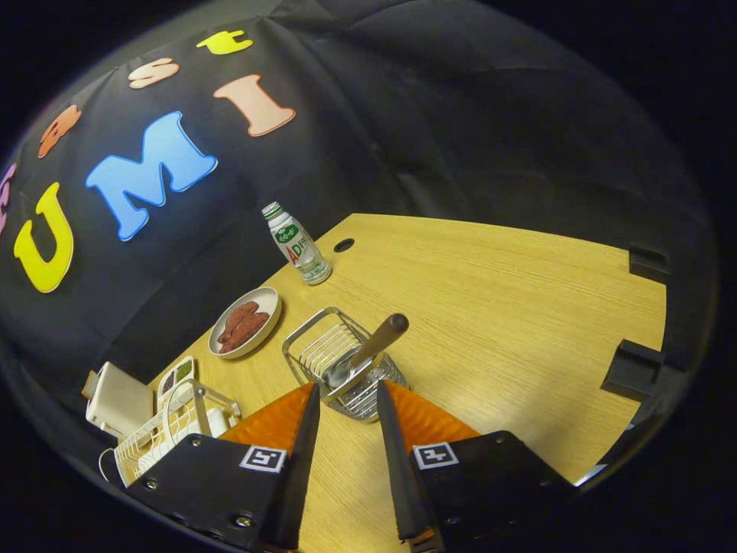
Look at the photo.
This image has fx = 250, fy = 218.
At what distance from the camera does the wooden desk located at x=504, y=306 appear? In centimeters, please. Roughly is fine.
25 cm, roughly.
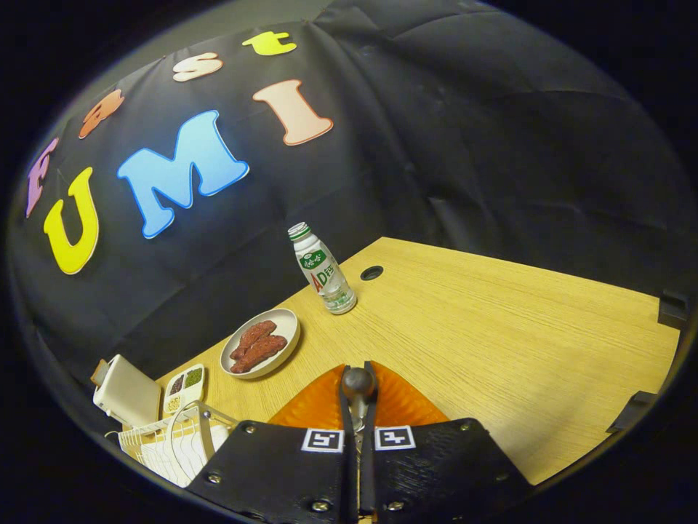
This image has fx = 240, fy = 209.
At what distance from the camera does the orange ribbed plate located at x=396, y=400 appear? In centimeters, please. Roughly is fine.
9 cm, roughly.
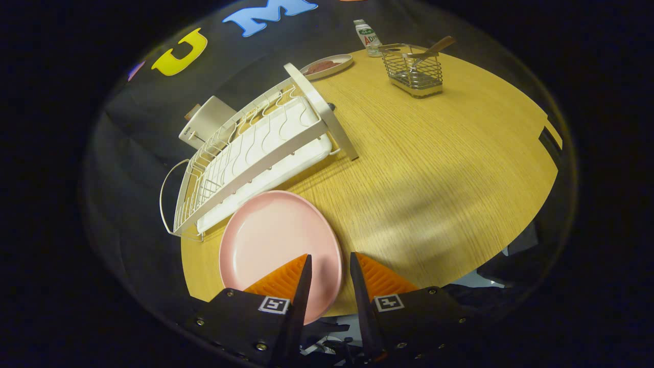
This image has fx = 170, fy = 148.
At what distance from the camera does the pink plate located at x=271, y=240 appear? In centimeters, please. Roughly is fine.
20 cm, roughly.
